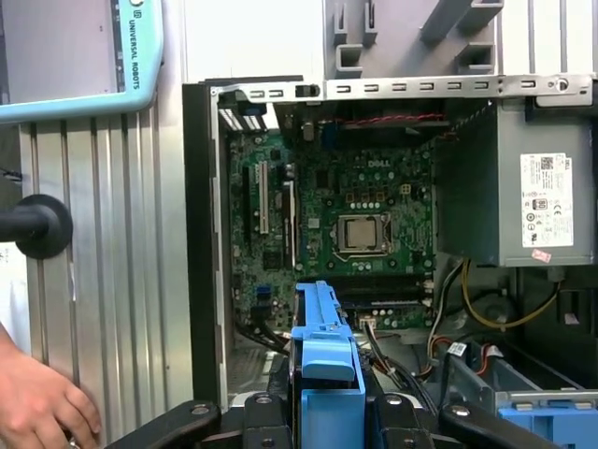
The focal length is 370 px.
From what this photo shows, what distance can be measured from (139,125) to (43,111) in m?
0.108

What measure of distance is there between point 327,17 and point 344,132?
0.220 metres

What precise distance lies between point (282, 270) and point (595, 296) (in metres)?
0.303

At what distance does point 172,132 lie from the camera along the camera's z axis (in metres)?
0.466

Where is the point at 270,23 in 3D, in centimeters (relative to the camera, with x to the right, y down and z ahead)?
(-3.6, -25.7, 46.1)

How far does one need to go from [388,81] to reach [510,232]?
0.525ft

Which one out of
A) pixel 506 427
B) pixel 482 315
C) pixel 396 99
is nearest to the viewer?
pixel 506 427

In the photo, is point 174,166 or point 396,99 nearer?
point 396,99

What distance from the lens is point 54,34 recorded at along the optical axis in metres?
0.440

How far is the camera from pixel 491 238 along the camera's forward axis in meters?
0.320

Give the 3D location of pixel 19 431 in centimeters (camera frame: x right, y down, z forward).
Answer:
(-31.7, 23.0, 41.5)

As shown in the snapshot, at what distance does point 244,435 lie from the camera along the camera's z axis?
93 mm

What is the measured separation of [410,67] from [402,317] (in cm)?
30.7

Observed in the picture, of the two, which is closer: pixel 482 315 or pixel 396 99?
pixel 396 99

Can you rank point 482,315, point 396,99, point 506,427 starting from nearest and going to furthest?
point 506,427
point 396,99
point 482,315

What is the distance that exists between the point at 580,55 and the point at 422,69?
0.199 m

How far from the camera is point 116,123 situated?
0.467 metres

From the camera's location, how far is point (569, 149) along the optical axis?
0.995 feet

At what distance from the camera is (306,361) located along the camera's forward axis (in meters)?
0.126

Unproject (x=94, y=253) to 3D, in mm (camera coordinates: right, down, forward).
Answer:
(-263, 31, 471)

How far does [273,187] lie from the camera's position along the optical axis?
17.49 inches

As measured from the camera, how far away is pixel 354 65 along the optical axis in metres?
0.444

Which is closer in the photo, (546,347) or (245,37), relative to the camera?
(546,347)
